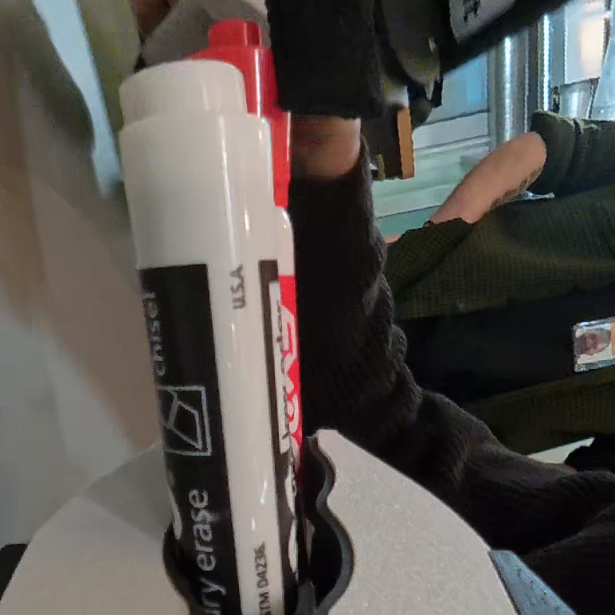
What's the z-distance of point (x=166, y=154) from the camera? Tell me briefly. Roughly 3.1 inches.
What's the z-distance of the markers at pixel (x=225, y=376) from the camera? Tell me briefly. Roughly 3.1 inches.
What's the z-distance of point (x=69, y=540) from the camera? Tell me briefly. Roughly 3.4 inches.
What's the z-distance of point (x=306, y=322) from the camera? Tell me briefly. Roughly 15.6 inches.
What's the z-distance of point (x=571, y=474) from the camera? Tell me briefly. Roughly 16.7 inches.
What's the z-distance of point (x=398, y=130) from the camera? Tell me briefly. Roughly 62.8 inches.
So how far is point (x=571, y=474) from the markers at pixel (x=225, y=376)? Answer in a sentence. It's about 16.0 inches.
